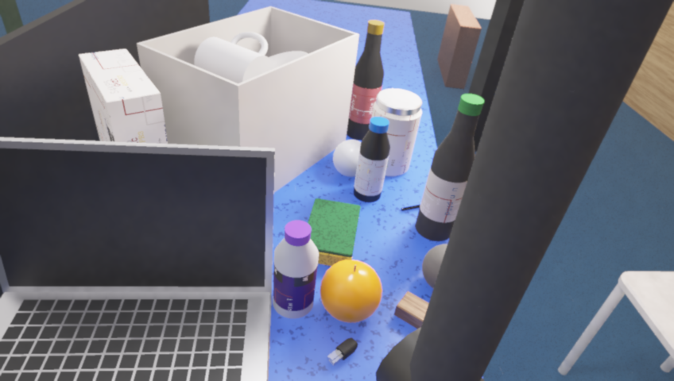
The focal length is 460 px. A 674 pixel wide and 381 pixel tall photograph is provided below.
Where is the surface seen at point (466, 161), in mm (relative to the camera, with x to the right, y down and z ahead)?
(180, -40, 634)

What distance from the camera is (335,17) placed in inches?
62.39

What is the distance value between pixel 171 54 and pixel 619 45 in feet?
2.24

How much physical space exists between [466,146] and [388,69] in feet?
2.27

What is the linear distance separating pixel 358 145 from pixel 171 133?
30.9 cm

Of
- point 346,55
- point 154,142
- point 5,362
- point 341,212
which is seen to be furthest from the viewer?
point 346,55

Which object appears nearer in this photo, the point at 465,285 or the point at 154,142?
the point at 465,285

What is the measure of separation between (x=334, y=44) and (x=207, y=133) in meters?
0.25

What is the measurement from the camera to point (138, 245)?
54.3cm

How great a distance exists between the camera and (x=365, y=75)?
0.86 m

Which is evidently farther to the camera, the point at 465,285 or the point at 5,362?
the point at 5,362

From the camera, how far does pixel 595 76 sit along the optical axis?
18.0 cm

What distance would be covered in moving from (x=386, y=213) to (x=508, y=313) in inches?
19.18

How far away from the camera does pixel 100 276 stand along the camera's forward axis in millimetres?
556

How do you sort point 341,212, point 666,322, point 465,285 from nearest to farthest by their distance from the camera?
point 465,285 < point 341,212 < point 666,322

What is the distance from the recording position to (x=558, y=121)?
194 mm

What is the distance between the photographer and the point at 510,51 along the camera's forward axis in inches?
8.00

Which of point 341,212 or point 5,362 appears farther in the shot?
point 341,212

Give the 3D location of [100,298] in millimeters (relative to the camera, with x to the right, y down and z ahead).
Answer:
(-289, 132, 559)

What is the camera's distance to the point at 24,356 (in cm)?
48.9

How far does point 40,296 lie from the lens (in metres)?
0.55

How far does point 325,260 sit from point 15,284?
0.38 meters

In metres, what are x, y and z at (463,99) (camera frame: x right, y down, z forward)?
(0.166, -0.119, 0.599)
